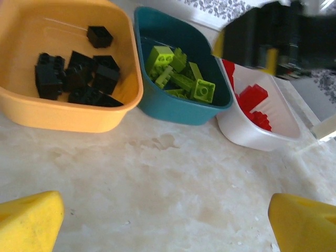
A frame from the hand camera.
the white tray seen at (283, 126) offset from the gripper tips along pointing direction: 31.1 centimetres
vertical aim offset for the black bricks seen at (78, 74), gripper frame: 2.0 centimetres up
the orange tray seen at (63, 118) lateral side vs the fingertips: left
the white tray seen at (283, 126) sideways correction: 24.1 centimetres to the right
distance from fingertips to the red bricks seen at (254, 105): 39.1 centimetres
